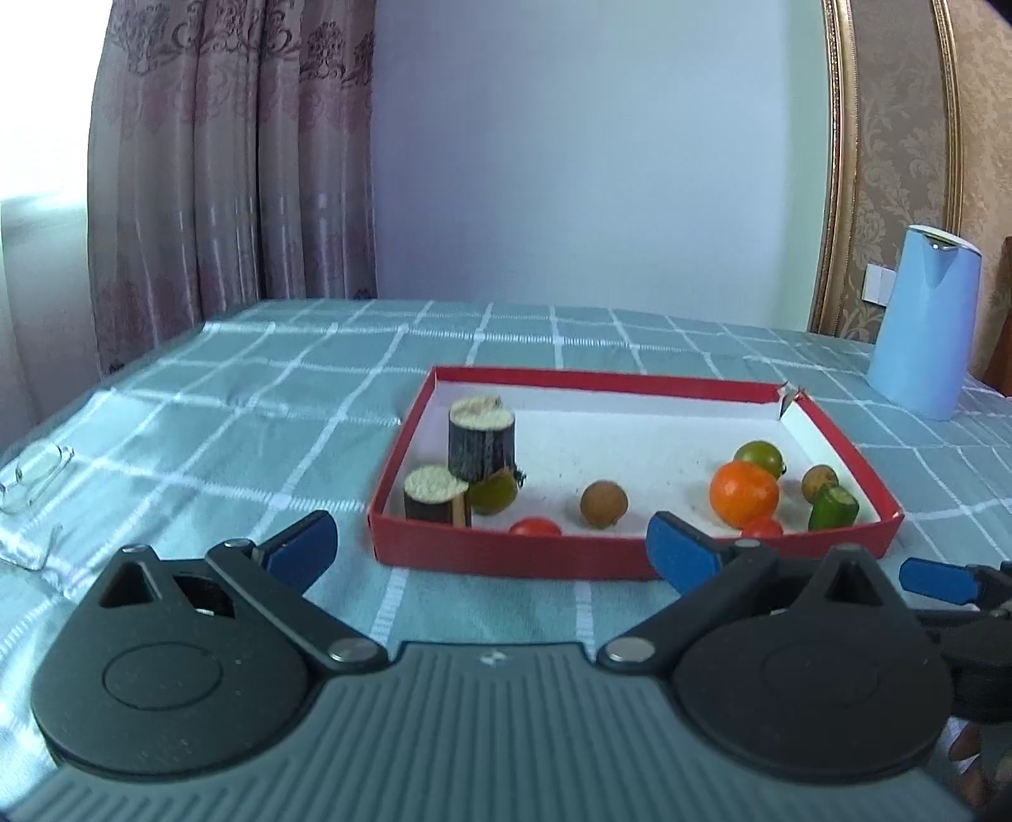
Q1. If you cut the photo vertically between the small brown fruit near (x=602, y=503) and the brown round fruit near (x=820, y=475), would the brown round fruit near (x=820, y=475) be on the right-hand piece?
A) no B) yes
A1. B

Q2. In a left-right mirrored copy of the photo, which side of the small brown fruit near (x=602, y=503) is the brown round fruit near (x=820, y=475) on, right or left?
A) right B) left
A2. B

